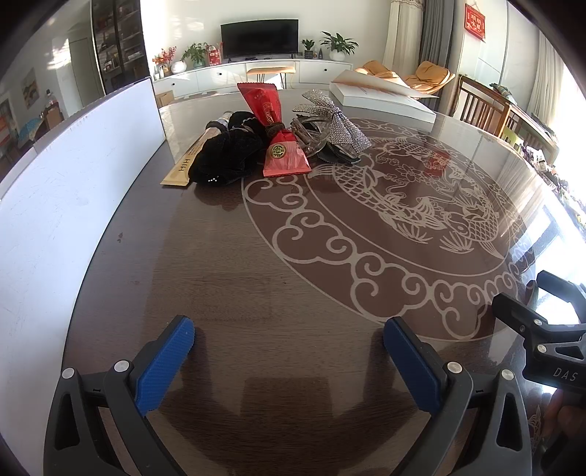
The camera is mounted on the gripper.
Say the depth of the surface at [197, 276].
A) 23.6 centimeters
B) 13.3 centimeters
B)
Tell me the distance between the camera and the surface at [358, 266].
A) 13.9 centimeters
B) 6.8 centimeters
A)
What distance separates the surface at [363, 124] from the camera?
A) 58.1 centimeters
B) 13.7 centimeters
C) 28.2 centimeters
C)
Given the surface at [149, 137] and the surface at [295, 435], return the one farther from the camera.
A) the surface at [295, 435]
B) the surface at [149, 137]
B)
Could you figure out which of the surface at [369, 228] and the surface at [144, 361] is farther away?
A) the surface at [144, 361]
B) the surface at [369, 228]
B)
Distance, the surface at [363, 124] to the surface at [358, 266]?
A) 8.4 centimeters
B) 14.7 centimeters
C) 44.5 centimeters
D) 25.5 centimeters
D)
